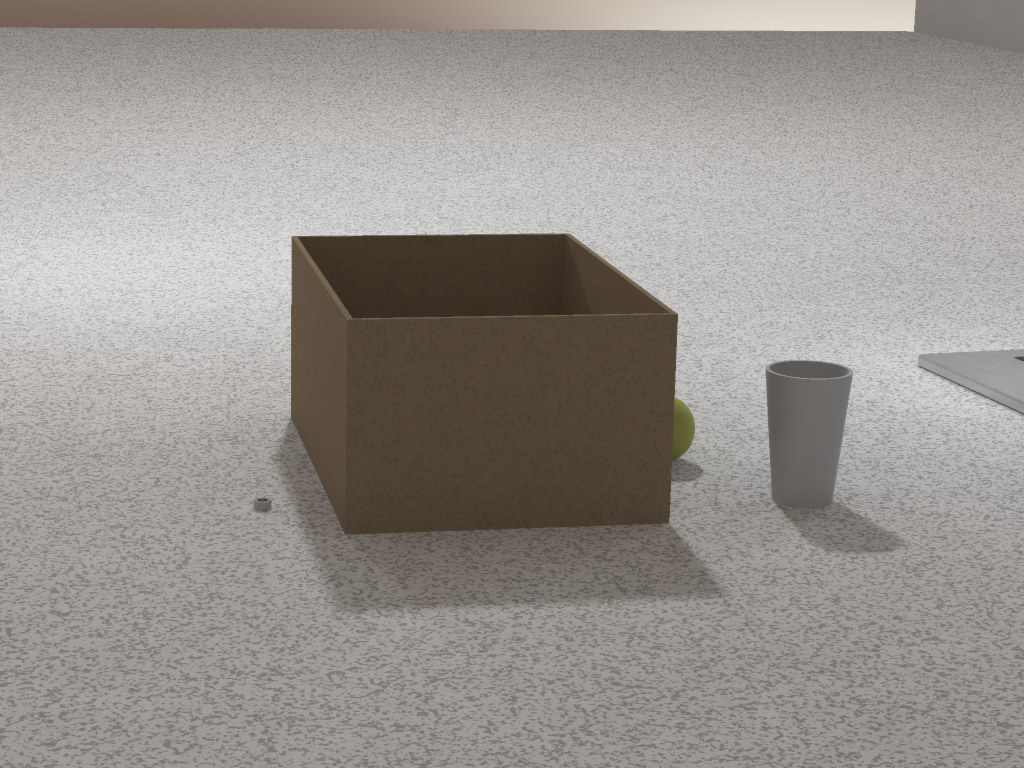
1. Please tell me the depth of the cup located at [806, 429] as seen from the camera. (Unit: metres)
1.91
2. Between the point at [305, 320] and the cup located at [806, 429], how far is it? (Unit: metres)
0.45
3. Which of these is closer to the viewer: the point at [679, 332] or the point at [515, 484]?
point at [515, 484]
